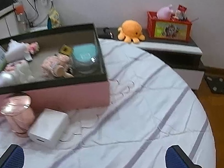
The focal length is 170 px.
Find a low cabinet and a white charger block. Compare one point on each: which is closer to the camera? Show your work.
Low cabinet: pixel (168, 48), depth ≈ 105.3 cm
White charger block: pixel (48, 127), depth ≈ 21.9 cm
Comparison: 21.9 < 105.3
Closer to the camera: white charger block
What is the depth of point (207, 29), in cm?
120.2
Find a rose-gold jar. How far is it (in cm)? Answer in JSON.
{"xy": [18, 113], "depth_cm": 20.6}
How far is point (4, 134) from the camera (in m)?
0.24
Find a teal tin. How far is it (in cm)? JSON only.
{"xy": [87, 57], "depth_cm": 30.7}
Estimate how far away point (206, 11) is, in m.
1.09
